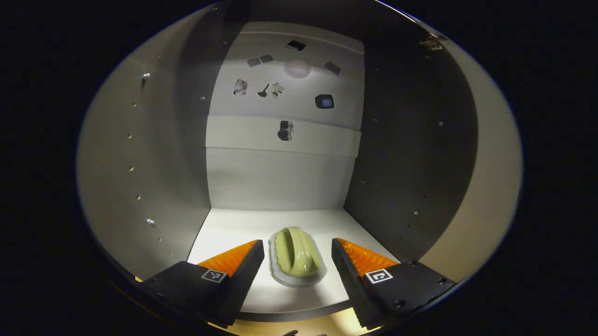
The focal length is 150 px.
As the crow flies, the white cabinet floor near (280, 224) to the spot at pixel (263, 266) is 5.4 inches.
Looking at the white cabinet floor near (280, 224) and the spot at pixel (408, 168), what sits nearer the lens is the spot at pixel (408, 168).
The camera depth at the spot at pixel (263, 266) is 7.3 inches.
